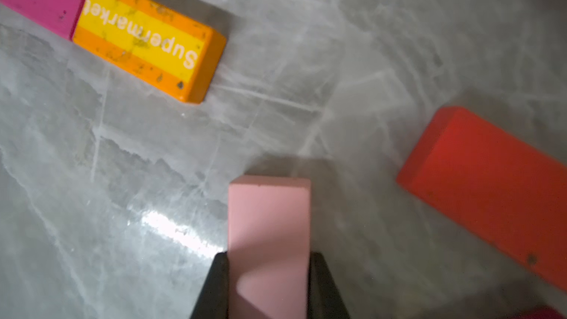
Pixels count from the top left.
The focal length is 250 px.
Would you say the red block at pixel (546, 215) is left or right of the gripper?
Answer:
right
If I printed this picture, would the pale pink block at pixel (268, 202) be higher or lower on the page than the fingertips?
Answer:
higher
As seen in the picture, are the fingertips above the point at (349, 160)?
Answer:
no
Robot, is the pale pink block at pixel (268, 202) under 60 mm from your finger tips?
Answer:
yes
